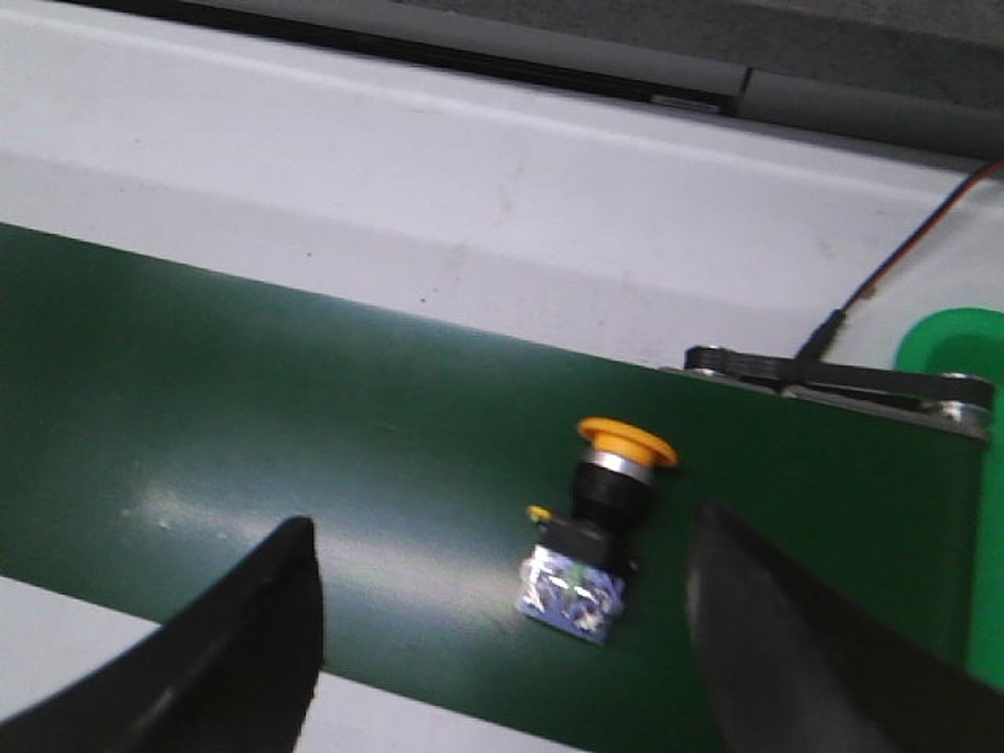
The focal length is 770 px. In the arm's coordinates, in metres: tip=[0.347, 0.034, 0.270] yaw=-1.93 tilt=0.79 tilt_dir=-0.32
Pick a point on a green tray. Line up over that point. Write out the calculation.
Green tray: pixel (185, 407)
Spot straight below the gripper: (540, 656)
Offset right in the picture ~ -0.143 m
Offset up in the picture ~ 0.099 m
Picture right, in the arm's axes = (cos(yaw), sin(yaw)) = (cos(-1.93), sin(-1.93)) = (-0.352, -0.936)
Picture up, in the arm's axes = (-sin(yaw), cos(yaw)) = (0.936, -0.352)
Move = offset right * picture right + offset up * picture up = -0.143 * (-0.352, -0.936) + 0.099 * (0.936, -0.352) = (0.143, 0.099) m
New position = tip + move = (0.347, 0.034) + (0.143, 0.099) = (0.490, 0.133) m
Distance to move = sqrt(0.143**2 + 0.099**2) = 0.174 m
Lined up already (within 0.02 m)? 0.174 >= 0.02, so no
